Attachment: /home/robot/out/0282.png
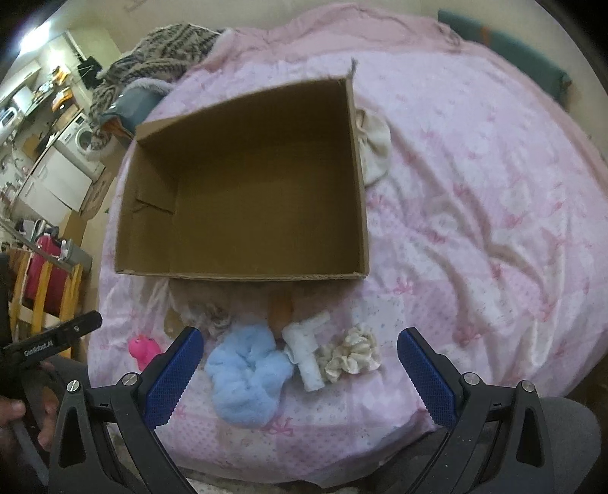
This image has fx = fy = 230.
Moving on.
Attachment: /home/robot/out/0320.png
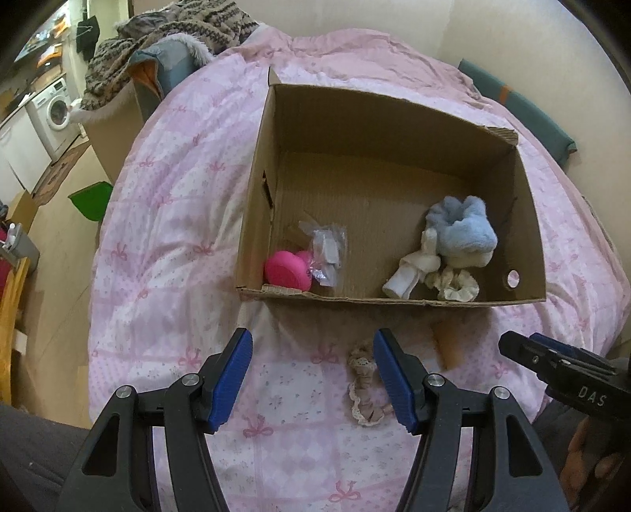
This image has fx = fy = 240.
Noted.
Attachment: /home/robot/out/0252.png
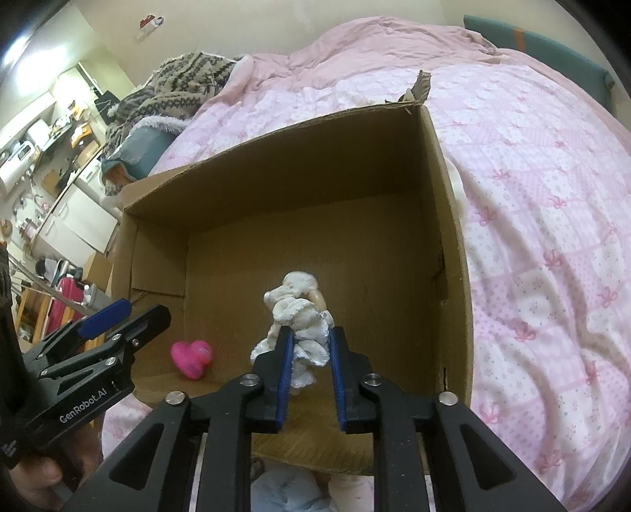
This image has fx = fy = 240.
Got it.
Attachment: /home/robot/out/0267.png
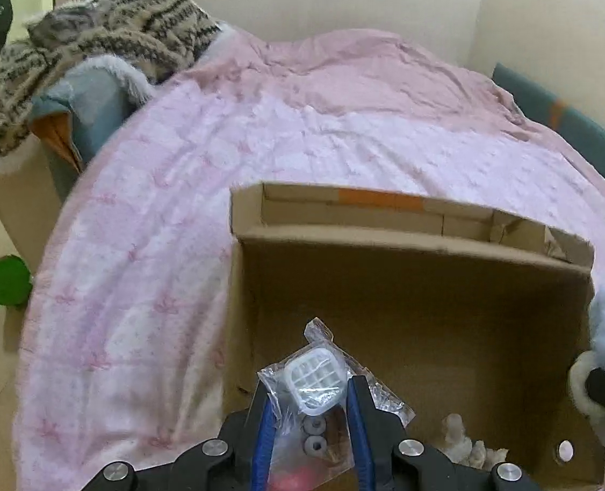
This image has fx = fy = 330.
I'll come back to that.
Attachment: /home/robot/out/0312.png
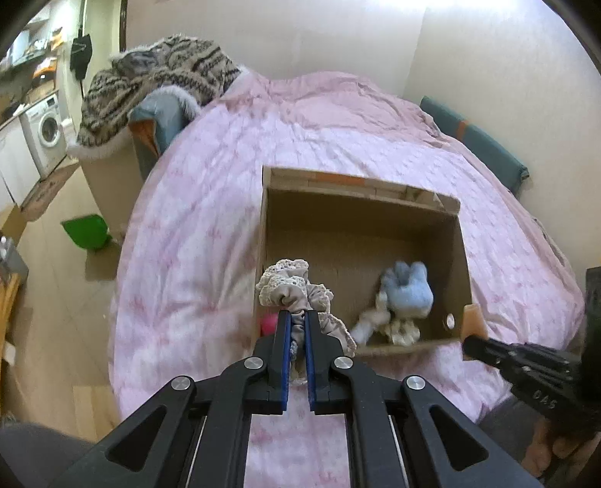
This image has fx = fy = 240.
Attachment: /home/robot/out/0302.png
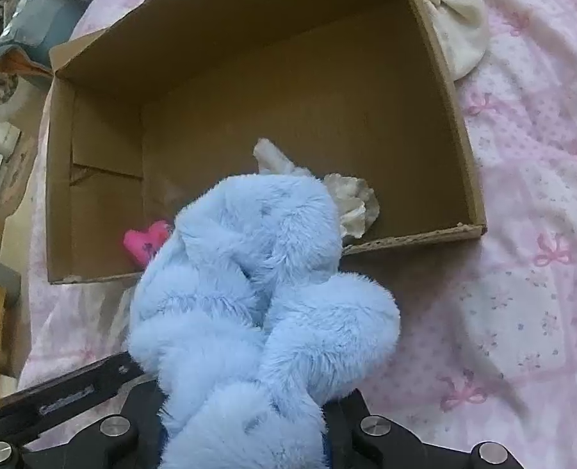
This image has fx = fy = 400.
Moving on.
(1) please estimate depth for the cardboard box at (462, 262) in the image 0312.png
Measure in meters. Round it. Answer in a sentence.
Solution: Relative to the camera, the cardboard box at (462, 262) in the image 0312.png sits at a depth of 0.28 metres.
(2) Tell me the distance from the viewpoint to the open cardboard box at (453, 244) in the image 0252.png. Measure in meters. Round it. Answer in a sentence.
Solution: The distance from the camera to the open cardboard box at (453, 244) in the image 0252.png is 0.09 metres.
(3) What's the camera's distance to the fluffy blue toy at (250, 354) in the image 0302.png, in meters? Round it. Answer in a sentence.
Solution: The estimated depth of the fluffy blue toy at (250, 354) in the image 0302.png from the camera is 0.08 metres.
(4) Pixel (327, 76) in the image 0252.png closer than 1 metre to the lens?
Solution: yes
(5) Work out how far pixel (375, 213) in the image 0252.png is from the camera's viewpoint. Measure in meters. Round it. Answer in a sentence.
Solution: The camera sees pixel (375, 213) in the image 0252.png at a depth of 0.20 metres.
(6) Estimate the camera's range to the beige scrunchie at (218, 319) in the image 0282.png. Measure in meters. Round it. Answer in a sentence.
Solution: The z-distance from the camera to the beige scrunchie at (218, 319) in the image 0282.png is 0.25 metres.
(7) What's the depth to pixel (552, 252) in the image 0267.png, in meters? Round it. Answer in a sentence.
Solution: The photo places pixel (552, 252) in the image 0267.png at a depth of 0.25 metres.
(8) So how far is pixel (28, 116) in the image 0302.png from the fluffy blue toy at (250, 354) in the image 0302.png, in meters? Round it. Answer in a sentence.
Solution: The Euclidean distance from pixel (28, 116) in the image 0302.png to the fluffy blue toy at (250, 354) in the image 0302.png measures 1.01 metres.
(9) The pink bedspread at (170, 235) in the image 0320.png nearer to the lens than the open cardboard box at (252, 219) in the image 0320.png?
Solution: no
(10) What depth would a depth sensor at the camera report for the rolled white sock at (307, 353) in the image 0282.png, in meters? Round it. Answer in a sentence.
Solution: The range from the camera to the rolled white sock at (307, 353) in the image 0282.png is 0.19 metres.
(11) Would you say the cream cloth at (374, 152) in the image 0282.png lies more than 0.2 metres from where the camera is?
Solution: yes
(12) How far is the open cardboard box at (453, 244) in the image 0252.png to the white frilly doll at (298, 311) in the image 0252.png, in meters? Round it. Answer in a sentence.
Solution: The vector from the open cardboard box at (453, 244) in the image 0252.png to the white frilly doll at (298, 311) in the image 0252.png has a length of 0.08 metres.
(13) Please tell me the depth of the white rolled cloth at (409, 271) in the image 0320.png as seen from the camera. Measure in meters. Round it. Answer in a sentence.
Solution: Looking through the camera, the white rolled cloth at (409, 271) in the image 0320.png is about 0.23 metres away.
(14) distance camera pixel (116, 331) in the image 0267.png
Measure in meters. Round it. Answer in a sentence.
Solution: The camera's distance to pixel (116, 331) in the image 0267.png comes out to 0.27 metres.
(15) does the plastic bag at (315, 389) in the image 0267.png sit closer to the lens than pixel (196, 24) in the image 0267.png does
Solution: yes
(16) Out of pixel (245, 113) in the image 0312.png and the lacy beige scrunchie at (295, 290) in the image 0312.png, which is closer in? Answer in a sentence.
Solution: Between the lacy beige scrunchie at (295, 290) in the image 0312.png and pixel (245, 113) in the image 0312.png, the nearer to the camera turns out to be the lacy beige scrunchie at (295, 290) in the image 0312.png.
